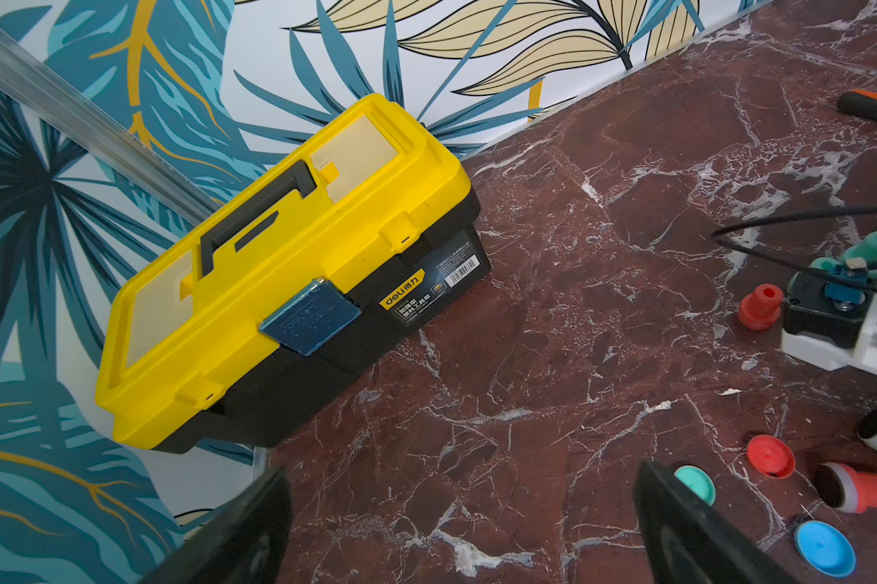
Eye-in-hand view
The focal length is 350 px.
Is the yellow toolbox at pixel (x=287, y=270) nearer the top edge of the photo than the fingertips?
yes
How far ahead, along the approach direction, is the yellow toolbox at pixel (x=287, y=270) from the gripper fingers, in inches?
approx. 8 in
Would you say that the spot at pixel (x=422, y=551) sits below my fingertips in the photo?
yes
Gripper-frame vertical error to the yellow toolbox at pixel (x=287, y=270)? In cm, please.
down: 3 cm
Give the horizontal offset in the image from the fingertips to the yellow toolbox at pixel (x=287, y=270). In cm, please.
left: 14 cm
